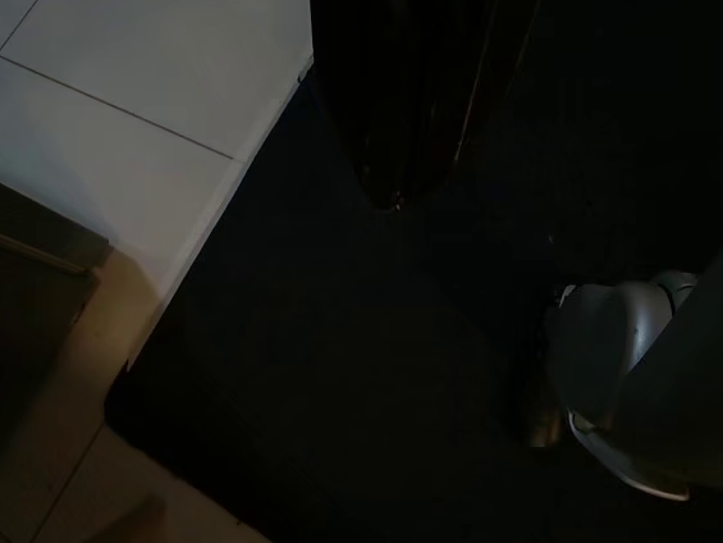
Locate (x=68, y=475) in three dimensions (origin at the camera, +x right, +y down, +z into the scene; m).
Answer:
(-0.345, 0.241, 0.584)

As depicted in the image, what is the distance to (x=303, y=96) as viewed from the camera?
67.7 cm

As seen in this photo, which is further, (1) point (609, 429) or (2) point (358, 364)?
(2) point (358, 364)

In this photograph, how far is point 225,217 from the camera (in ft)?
2.12

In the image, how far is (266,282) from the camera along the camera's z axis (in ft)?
2.02

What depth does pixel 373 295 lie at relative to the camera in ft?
1.95

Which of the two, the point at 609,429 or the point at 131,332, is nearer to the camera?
the point at 609,429

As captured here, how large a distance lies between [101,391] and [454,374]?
42.3 cm

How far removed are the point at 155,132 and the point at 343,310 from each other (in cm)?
38.2

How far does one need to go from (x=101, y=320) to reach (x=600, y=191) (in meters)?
0.62

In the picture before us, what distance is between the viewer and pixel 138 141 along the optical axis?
0.71 m

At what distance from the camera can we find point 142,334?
61.8 cm

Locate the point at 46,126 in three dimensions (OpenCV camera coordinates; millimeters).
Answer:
(-481, -222, 756)

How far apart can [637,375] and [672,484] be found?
0.05 m

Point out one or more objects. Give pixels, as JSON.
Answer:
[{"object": "black floor mat", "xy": [362, 391]}]

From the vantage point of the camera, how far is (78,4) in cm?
81.7

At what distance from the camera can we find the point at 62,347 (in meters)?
0.63

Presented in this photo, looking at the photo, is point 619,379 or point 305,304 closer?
point 619,379
